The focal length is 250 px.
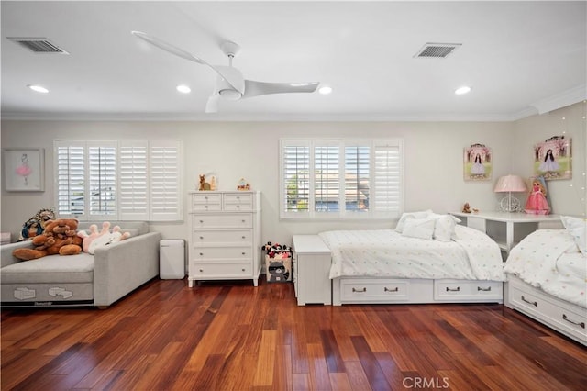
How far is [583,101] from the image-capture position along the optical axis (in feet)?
9.36

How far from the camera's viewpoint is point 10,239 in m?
3.82

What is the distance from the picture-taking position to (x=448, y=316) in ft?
8.60

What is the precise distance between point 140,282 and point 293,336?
236cm

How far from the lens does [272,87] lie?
2.18 meters

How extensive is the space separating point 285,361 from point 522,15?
121 inches

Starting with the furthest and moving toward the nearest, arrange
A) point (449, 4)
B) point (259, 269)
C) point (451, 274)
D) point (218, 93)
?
point (259, 269) > point (451, 274) > point (218, 93) > point (449, 4)

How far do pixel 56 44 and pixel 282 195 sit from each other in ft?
9.62

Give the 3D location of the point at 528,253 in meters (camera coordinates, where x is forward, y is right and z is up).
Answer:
(2.56, 2.45, -0.61)

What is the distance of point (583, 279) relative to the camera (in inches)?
80.9

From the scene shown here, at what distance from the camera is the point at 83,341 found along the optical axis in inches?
85.8

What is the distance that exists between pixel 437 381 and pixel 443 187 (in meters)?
3.11

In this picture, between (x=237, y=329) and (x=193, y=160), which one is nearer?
(x=237, y=329)

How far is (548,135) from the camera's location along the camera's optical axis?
11.2 feet

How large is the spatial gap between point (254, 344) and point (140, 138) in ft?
11.7

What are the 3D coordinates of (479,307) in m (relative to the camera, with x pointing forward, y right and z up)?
(2.80, 2.11, -1.28)

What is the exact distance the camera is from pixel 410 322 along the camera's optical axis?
2492mm

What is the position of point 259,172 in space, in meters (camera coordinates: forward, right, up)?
(4.02, -0.56, 0.38)

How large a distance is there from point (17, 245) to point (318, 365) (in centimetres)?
382

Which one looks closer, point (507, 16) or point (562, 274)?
point (507, 16)

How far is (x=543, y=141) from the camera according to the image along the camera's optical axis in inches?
137

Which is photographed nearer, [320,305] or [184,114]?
[320,305]

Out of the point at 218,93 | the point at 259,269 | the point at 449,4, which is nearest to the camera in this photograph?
the point at 449,4
